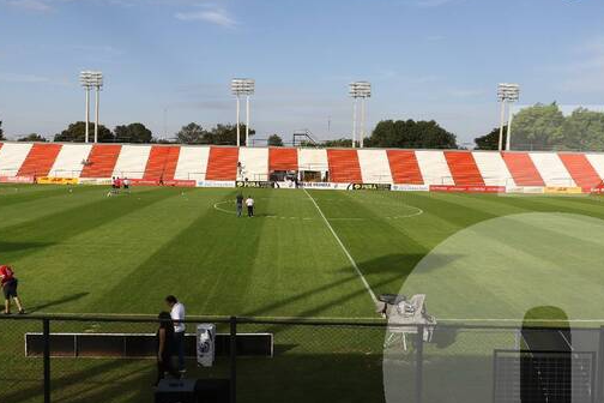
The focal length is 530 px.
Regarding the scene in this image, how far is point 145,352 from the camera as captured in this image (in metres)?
10.7

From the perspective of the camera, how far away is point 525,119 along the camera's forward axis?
11466 millimetres

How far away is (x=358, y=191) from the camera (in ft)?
196

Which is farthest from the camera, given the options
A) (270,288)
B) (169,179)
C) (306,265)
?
(169,179)

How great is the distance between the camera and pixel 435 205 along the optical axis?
43.4 m

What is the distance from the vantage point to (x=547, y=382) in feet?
23.3

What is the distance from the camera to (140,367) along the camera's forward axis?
1028 cm

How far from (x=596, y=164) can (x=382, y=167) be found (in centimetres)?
2780

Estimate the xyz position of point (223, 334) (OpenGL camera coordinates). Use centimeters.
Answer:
(-170, -287, -1154)

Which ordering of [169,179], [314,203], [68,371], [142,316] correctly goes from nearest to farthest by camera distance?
[68,371] → [142,316] → [314,203] → [169,179]

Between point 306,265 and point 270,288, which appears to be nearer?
point 270,288

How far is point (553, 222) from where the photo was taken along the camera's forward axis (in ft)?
107

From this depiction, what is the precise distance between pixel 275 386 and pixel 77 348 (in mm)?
4208

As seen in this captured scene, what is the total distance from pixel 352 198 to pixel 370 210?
34.9 ft

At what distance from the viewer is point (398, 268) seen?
1995 centimetres

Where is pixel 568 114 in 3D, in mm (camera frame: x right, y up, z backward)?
(4339, 1417, -8719)

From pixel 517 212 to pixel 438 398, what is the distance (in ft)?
117

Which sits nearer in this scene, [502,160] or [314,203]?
[314,203]

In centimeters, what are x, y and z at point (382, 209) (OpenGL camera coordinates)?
(600, -57, -3963)

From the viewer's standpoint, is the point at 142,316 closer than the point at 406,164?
Yes

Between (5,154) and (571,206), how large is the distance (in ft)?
223

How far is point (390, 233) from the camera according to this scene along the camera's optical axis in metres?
27.9

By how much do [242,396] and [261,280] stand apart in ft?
27.4
